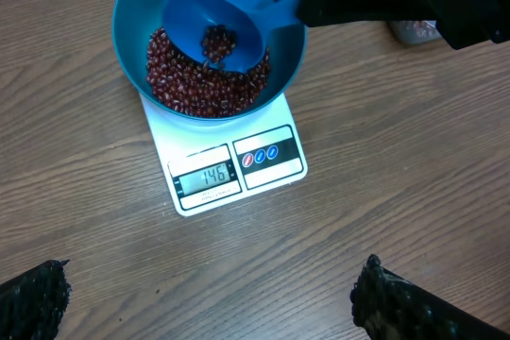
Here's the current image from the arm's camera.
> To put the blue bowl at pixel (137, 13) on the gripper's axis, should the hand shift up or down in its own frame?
up
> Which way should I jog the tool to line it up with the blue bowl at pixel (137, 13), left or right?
left
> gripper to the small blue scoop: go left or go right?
left
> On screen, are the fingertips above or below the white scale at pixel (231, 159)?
below
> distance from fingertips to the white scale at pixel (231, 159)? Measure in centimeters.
24.6
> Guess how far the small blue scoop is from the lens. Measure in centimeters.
28.4
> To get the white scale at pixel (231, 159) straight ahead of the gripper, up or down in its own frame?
down
